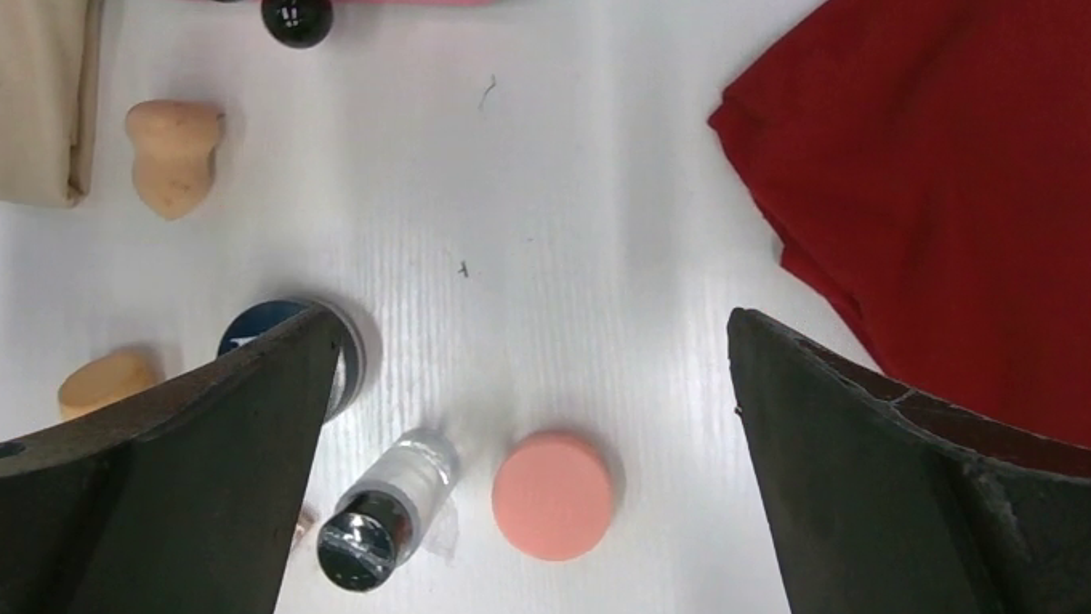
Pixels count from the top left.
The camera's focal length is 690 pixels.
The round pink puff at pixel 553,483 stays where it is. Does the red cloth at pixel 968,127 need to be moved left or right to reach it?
left

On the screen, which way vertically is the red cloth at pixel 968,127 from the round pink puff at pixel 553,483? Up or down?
up

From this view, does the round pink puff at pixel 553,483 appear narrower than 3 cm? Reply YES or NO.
NO.

